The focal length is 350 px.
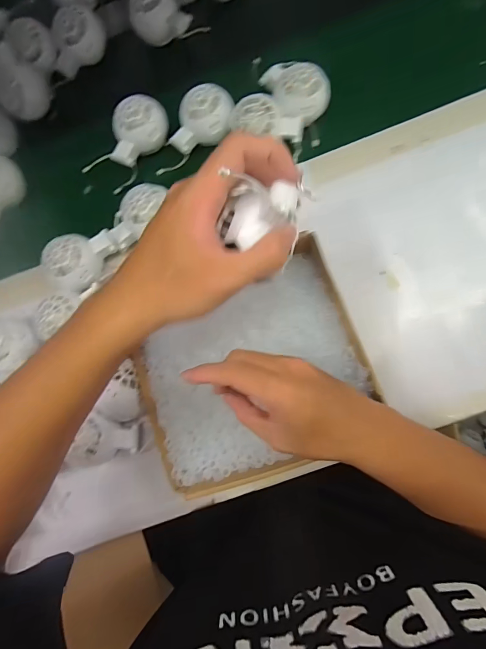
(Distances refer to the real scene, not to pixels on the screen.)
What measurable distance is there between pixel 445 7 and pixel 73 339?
65.7 cm

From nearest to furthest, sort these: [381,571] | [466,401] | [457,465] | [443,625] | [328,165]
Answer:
[443,625]
[381,571]
[457,465]
[466,401]
[328,165]

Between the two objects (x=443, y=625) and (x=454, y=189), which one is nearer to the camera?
(x=443, y=625)

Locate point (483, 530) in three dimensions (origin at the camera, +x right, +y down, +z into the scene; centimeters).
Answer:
(18.4, 15.8, 27.3)

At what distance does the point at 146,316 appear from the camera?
0.21 meters

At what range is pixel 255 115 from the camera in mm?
390

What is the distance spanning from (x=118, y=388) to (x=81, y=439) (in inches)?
2.61

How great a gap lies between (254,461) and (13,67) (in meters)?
0.55

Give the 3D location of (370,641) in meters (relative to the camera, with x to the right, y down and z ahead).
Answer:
(0.070, 0.175, 0.196)

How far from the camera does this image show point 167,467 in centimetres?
34.0

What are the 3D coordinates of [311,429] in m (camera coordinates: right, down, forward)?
(0.050, 0.076, 0.258)

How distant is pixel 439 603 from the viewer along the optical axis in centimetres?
21.0

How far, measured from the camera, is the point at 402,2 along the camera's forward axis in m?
0.52

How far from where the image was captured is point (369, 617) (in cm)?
21.4

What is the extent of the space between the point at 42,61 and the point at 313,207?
40.6 centimetres

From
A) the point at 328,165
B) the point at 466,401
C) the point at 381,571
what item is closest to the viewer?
the point at 381,571

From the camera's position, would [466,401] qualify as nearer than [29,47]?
Yes

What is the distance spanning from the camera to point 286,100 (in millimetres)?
403

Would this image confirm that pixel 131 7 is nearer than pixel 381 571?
No

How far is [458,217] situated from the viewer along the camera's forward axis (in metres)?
0.41

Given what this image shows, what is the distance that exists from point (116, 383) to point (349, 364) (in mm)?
230

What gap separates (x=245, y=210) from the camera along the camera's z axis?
0.756 feet

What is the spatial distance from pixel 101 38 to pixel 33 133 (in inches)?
6.33
